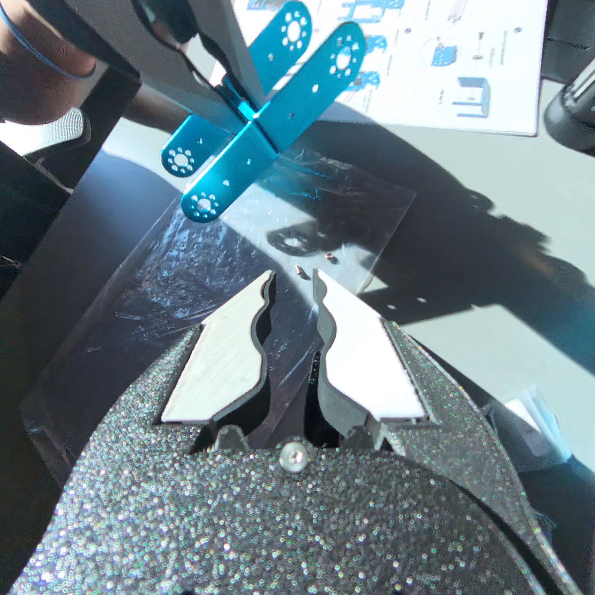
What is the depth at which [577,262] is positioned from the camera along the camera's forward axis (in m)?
0.171

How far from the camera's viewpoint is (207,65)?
25.1 cm

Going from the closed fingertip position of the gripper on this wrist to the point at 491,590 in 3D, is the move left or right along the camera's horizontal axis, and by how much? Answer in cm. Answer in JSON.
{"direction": "right", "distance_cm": 2.9}

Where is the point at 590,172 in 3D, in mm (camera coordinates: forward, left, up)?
(183, -215, 92)

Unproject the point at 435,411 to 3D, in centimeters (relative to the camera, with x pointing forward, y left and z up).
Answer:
(6.4, -3.5, -2.9)

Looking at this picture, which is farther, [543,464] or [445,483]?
[543,464]

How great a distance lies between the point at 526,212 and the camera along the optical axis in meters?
0.183

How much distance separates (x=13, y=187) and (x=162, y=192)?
0.154 meters

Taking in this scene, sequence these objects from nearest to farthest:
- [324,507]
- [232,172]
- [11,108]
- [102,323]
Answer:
[324,507]
[232,172]
[102,323]
[11,108]

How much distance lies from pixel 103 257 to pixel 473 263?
0.295m

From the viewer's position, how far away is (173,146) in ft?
0.547

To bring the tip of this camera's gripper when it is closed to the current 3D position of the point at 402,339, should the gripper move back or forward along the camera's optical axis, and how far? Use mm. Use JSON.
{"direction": "back", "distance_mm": 66}

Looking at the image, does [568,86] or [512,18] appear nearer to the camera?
[568,86]

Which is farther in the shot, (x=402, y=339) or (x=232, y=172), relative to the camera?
(x=232, y=172)

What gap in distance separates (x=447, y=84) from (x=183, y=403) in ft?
0.987

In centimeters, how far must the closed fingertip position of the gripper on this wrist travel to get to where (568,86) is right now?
24.3

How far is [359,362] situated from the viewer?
7.8 centimetres

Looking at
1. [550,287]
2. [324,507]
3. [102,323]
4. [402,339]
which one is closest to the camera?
[324,507]

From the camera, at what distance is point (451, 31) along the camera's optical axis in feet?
0.726

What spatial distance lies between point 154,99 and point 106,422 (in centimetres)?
31.1

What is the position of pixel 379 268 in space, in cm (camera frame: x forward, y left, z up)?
(18.6, -6.1, 2.2)

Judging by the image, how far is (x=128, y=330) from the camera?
0.196 meters

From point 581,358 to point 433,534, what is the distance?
195 millimetres

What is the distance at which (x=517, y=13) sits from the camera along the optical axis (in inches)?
8.49

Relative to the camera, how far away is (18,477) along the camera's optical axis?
0.585 ft

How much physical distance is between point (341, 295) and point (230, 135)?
0.148 meters

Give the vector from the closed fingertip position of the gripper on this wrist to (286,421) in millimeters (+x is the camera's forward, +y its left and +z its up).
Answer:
(16, 7, -99)
